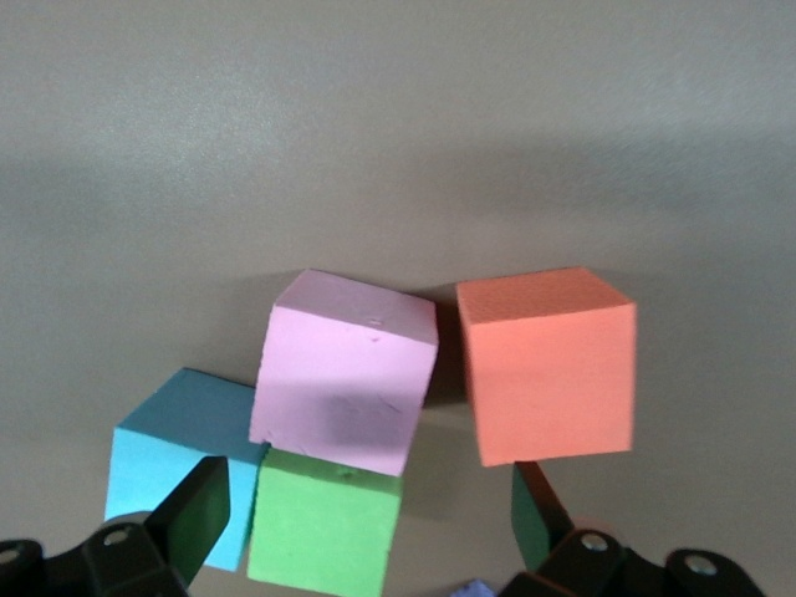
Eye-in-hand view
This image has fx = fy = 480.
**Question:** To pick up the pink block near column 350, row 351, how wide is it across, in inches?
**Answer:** 2.5 inches or so.

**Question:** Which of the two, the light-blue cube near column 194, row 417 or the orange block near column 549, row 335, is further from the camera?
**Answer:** The light-blue cube sits farther back.

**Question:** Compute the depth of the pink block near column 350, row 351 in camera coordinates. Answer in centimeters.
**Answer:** Approximately 18.2 centimeters.

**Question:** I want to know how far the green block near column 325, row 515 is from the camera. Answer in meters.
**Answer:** Maybe 0.204 meters.

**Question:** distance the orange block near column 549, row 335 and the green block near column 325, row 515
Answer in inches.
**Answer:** It comes to 4.7 inches.

